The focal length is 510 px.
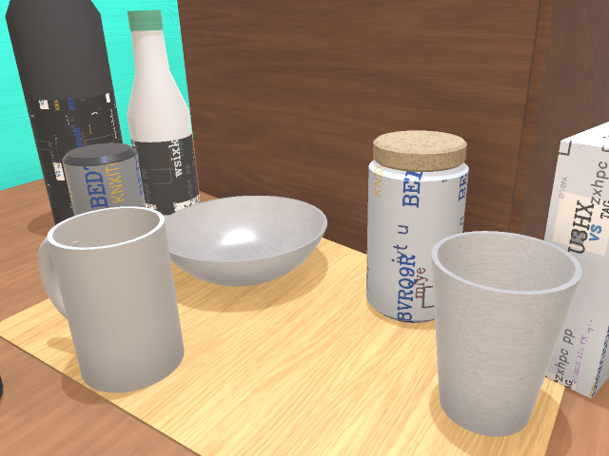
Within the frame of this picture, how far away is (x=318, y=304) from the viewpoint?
0.423 meters

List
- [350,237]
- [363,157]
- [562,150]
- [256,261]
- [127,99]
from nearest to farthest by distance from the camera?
1. [562,150]
2. [256,261]
3. [363,157]
4. [350,237]
5. [127,99]

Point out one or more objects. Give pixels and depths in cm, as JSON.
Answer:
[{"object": "bottle", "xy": [160, 121], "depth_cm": 47.8}, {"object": "jar", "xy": [411, 218], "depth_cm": 35.4}, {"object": "bowl", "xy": [244, 238], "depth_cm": 52.9}, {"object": "mug", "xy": [115, 295], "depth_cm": 30.3}]

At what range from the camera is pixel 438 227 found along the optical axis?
0.357 metres

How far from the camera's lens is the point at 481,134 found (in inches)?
15.00

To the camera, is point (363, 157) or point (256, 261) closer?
point (256, 261)

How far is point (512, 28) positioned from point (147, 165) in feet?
1.112

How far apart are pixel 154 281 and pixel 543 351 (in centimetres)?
22.6

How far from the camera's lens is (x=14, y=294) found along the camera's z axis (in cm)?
45.7

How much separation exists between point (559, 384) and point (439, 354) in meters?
0.094

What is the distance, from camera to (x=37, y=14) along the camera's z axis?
47.1 cm

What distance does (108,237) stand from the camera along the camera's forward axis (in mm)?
357

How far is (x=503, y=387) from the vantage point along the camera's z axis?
0.878 feet

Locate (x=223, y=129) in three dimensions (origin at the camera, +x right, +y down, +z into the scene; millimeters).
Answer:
(-100, -121, 625)

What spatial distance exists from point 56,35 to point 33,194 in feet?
1.040

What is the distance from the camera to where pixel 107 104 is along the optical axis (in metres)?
0.533

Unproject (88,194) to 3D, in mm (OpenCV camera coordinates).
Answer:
(-156, -24, 367)

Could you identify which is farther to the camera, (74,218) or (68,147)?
(68,147)
